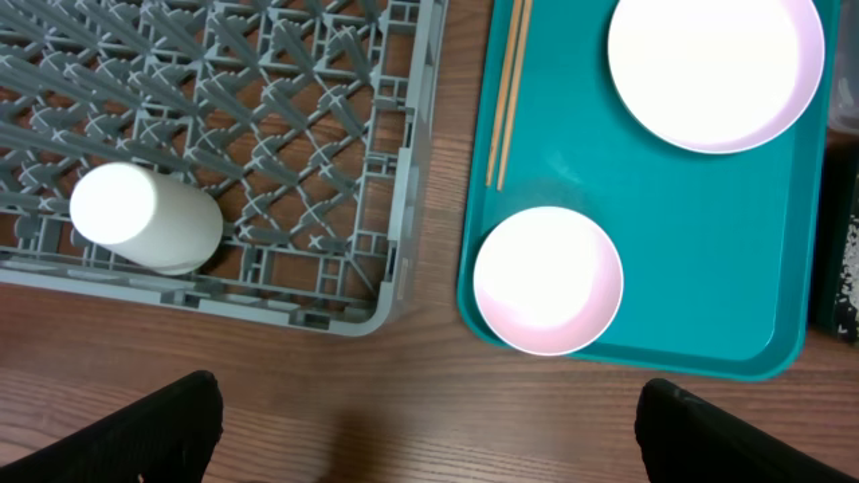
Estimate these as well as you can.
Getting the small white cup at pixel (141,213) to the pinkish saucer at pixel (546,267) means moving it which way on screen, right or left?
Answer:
right
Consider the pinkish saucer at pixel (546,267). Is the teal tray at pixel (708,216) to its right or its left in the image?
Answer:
right
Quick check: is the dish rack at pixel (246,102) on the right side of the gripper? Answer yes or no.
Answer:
no
